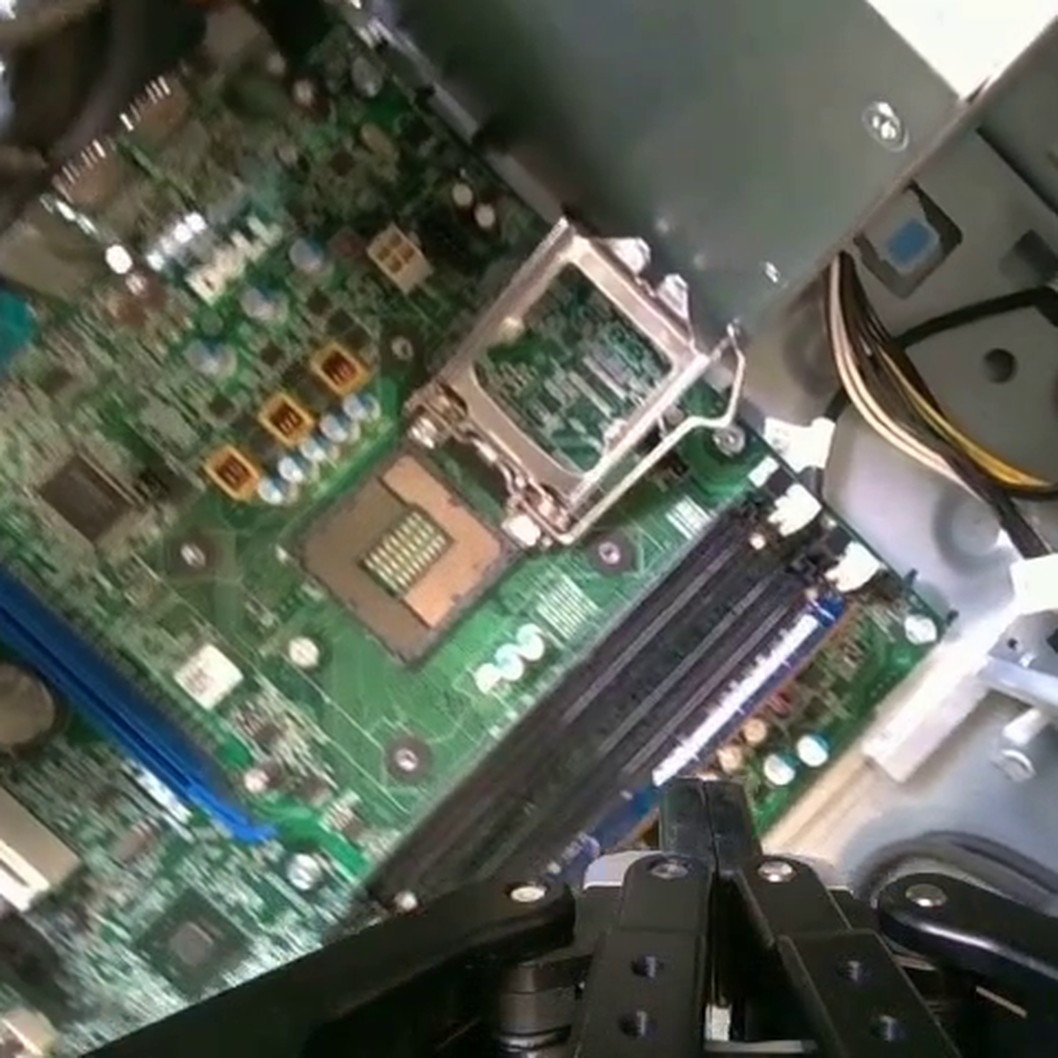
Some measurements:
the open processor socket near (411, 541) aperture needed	0.041 meters
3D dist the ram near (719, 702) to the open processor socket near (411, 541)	0.089 meters
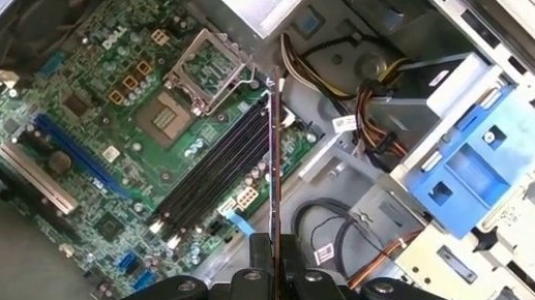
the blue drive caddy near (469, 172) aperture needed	0.045 meters
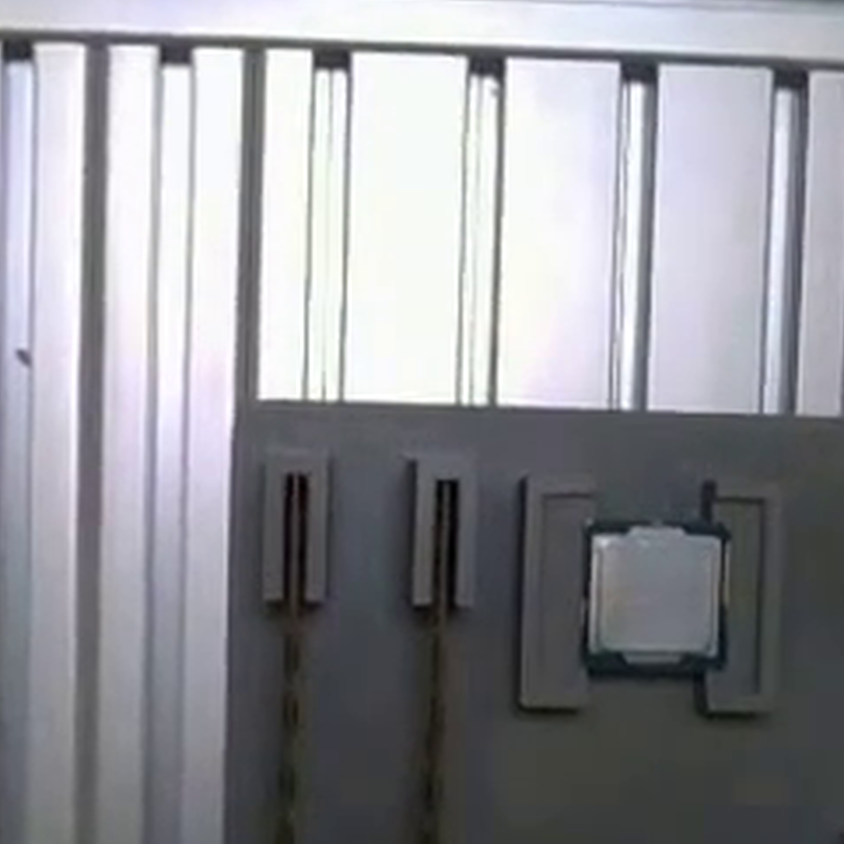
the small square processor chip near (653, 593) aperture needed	0.034 meters
